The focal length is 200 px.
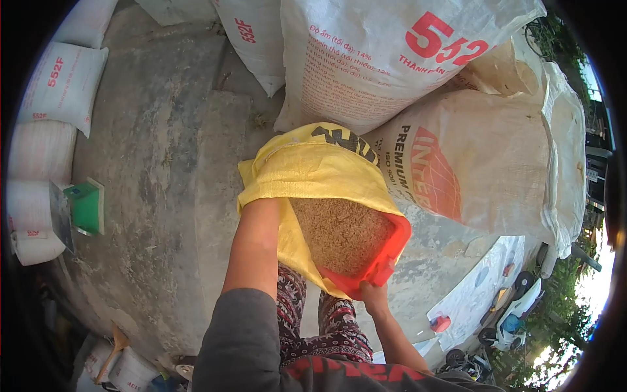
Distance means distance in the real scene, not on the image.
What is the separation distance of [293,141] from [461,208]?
387mm

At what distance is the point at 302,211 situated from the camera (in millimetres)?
522

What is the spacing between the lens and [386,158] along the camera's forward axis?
1.880 feet

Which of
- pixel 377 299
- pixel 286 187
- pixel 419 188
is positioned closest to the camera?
pixel 286 187

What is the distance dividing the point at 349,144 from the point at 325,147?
0.10m

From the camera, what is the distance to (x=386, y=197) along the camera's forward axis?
1.419 feet

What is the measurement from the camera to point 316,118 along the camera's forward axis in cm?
55.2

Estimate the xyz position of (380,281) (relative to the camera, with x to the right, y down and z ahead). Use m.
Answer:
(0.109, 0.133, 0.299)

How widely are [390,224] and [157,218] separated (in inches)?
42.52

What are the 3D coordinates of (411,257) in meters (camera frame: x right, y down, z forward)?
(0.705, 0.414, 1.292)

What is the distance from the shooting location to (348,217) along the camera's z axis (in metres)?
0.51

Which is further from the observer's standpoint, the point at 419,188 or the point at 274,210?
the point at 419,188

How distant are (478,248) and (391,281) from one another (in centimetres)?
115.5

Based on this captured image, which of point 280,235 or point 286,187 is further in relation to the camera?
point 280,235

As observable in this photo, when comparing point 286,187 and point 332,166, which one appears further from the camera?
point 332,166

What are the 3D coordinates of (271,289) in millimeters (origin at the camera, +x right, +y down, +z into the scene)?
(-52, 109, 225)

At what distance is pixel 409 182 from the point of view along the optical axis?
1.609 feet

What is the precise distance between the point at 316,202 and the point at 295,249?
0.17 metres

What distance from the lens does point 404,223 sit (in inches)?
17.01

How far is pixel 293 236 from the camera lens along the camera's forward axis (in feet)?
1.33

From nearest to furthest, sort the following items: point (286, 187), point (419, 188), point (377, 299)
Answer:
point (286, 187)
point (377, 299)
point (419, 188)

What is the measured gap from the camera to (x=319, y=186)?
1.109 ft

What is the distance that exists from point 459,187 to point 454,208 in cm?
4.6
